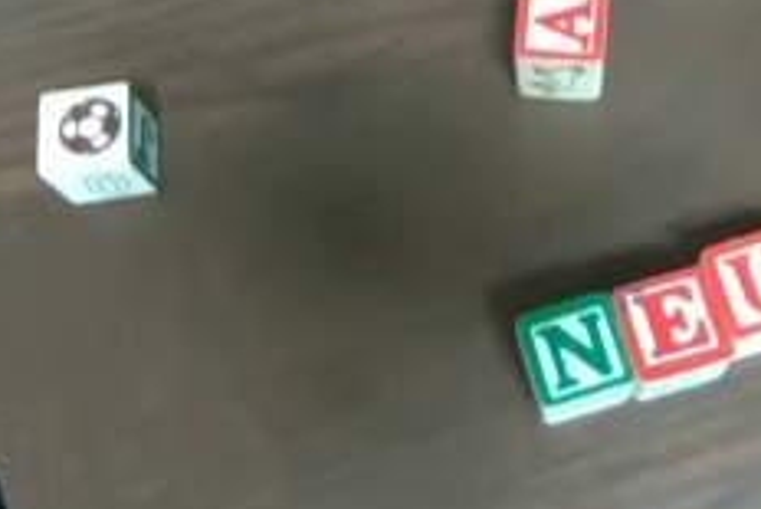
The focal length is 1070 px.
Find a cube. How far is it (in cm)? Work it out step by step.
Location: (96, 132)
Edges: (37, 142), (159, 142)
Apparent size = 159 - 37 = 122 px
Real size: about 3.8 cm
Depth = focal length * real size / apparent size = 1070 * 3.8 / 122 = 33.3 cm
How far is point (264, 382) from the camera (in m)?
0.345
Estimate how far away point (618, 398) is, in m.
0.319
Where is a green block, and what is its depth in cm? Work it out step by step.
Location: (569, 336)
Edges: (560, 303), (590, 410)
Apparent size = sqrt((590 - 560)^2 + (410 - 303)^2) = 111 px
Real size: about 3.3 cm
Depth = focal length * real size / apparent size = 1070 * 3.3 / 111 = 31.8 cm
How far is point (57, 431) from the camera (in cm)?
34.2
